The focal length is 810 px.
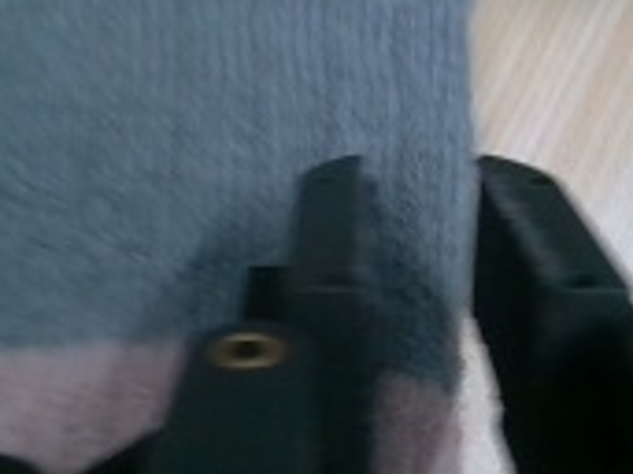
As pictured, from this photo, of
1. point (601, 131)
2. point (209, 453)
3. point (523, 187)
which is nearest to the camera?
point (209, 453)

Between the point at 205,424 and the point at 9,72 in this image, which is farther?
the point at 9,72

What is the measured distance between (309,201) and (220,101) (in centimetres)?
3.4

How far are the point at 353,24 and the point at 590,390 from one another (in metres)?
0.08

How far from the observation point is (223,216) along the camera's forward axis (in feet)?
0.39

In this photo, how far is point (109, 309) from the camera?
0.11m

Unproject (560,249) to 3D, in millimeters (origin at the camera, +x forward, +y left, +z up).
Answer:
(84, -26, -1)

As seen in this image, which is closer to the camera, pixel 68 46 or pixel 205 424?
pixel 205 424

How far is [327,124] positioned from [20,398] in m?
0.06

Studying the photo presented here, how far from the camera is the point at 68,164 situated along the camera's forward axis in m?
0.11

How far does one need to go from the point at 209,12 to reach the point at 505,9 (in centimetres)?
7.7

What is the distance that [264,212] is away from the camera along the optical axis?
11.9cm

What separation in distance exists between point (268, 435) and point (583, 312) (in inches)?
1.29

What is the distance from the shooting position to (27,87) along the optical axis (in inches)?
4.63

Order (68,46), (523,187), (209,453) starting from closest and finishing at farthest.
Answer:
(209,453)
(523,187)
(68,46)

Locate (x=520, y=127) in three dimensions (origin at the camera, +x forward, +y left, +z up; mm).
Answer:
(164, -42, 23)

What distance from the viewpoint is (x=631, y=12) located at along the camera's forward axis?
182 millimetres

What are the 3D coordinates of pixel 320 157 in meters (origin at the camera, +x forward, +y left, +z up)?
(0.123, -0.001, 0.012)

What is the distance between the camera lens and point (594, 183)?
0.16 metres

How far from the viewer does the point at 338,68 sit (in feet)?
0.42

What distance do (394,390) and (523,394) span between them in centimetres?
3.6

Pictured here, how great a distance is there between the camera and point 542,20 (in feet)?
0.58

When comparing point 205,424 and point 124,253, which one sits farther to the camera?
point 124,253
